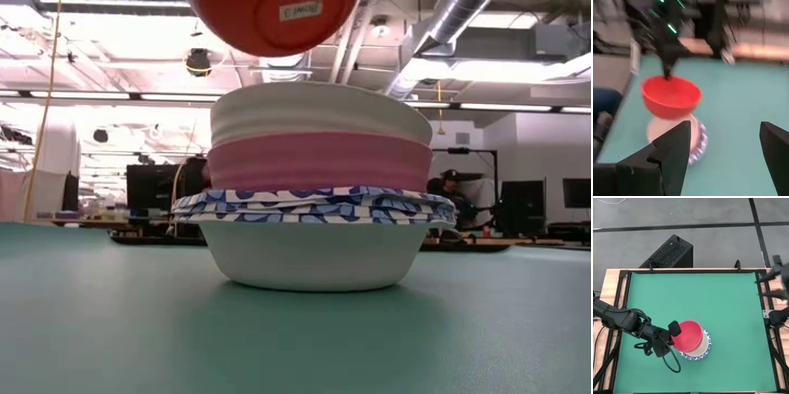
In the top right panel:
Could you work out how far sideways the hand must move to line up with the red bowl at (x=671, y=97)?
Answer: It comes to 11.3cm to the left.
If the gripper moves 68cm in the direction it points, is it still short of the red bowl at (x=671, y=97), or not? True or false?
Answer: false
